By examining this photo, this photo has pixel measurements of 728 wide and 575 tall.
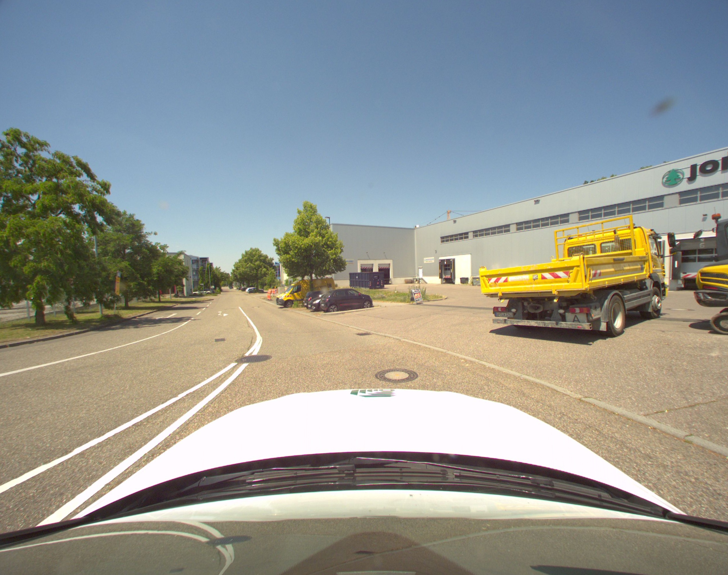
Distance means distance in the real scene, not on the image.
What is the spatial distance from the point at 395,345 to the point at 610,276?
534cm

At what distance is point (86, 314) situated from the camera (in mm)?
18883

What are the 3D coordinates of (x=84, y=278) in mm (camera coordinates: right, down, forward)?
(-15978, -434, 15268)

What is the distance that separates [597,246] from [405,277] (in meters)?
47.0

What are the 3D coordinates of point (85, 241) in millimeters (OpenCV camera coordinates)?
(-12891, -2014, 12374)

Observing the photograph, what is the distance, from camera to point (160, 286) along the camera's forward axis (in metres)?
25.2

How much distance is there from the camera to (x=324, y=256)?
2355 centimetres

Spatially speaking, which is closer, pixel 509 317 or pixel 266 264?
pixel 509 317

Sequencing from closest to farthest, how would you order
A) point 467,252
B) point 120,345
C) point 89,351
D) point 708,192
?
point 89,351 < point 120,345 < point 708,192 < point 467,252

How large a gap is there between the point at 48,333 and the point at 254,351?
425 inches

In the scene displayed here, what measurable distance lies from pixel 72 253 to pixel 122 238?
41.3 feet

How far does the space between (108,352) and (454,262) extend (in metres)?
45.5

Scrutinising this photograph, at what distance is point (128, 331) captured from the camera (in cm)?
1212

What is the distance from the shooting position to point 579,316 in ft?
19.9

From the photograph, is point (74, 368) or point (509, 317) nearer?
point (74, 368)

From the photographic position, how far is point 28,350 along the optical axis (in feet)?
26.5

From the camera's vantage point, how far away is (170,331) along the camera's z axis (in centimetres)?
1159

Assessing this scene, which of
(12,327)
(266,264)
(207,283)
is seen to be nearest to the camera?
(12,327)

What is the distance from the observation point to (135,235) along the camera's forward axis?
24659mm

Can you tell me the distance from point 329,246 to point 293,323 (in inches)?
459

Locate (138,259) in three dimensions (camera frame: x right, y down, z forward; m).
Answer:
(-22.14, -2.56, 26.21)

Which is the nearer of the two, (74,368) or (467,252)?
(74,368)

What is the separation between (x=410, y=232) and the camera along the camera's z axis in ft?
184
